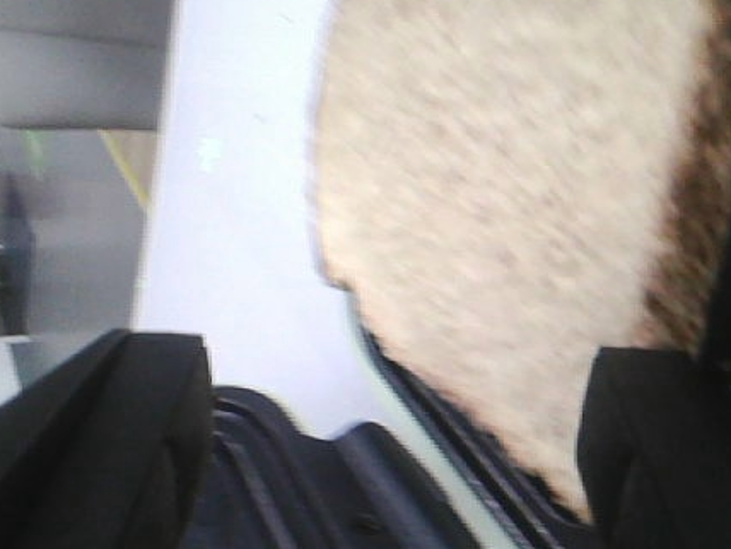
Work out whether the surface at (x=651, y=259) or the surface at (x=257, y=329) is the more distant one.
The surface at (x=257, y=329)
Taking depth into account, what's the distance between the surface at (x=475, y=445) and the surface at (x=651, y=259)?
8.6 centimetres
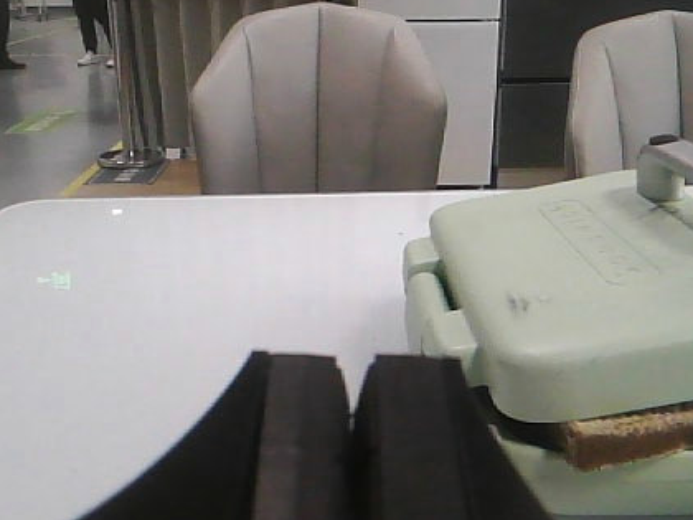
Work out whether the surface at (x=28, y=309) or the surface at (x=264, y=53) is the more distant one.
The surface at (x=264, y=53)
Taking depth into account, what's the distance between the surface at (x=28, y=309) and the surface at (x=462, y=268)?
38.0 centimetres
